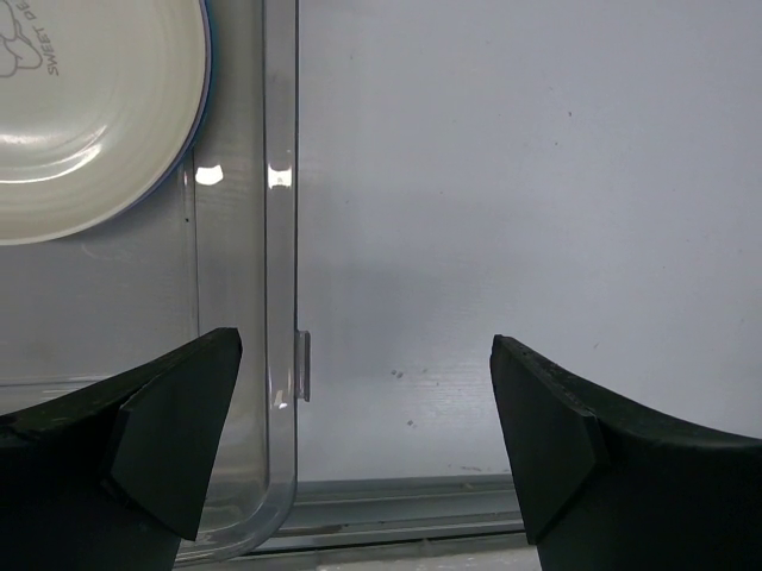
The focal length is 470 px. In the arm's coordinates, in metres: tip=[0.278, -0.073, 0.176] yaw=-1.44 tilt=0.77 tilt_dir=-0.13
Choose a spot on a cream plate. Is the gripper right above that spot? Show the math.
Cream plate: at (85, 107)
Where the gripper would land: (311, 278)
Error right in the image ~ -0.125 m
Error up in the image ~ 0.099 m
Image right, in the arm's axes = (cos(yaw), sin(yaw)) = (cos(-1.44), sin(-1.44)) = (0.130, -0.991)
Image up, in the arm's axes = (-sin(yaw), cos(yaw)) = (0.991, 0.130)
Move = error right * image right + error up * image up = -0.125 * (0.130, -0.991) + 0.099 * (0.991, 0.130) = (0.082, 0.137) m
New position = tip + move = (0.278, -0.073) + (0.082, 0.137) = (0.360, 0.064) m
Length of the move = sqrt(0.082**2 + 0.137**2) = 0.160 m
Lined up (within 0.02 m)? 0.160 >= 0.02, so no
